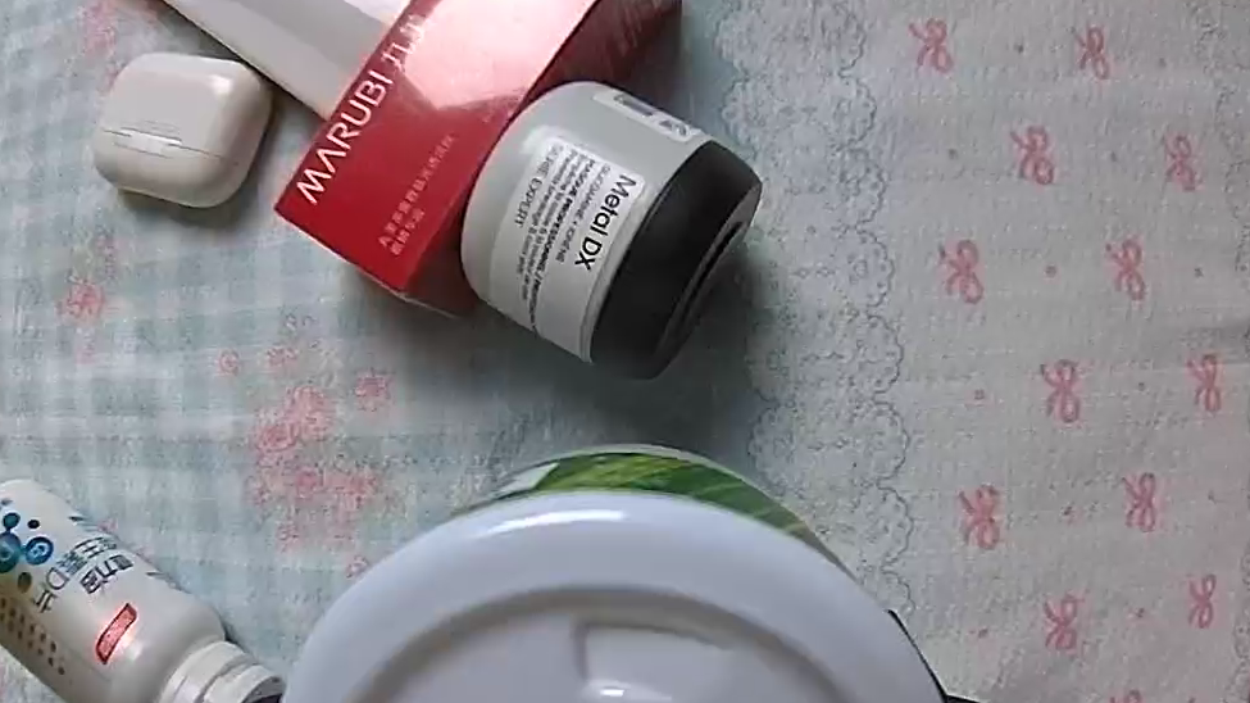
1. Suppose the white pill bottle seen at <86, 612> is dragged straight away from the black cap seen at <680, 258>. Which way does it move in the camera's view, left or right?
left
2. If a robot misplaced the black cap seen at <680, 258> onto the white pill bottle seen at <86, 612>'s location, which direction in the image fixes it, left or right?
right
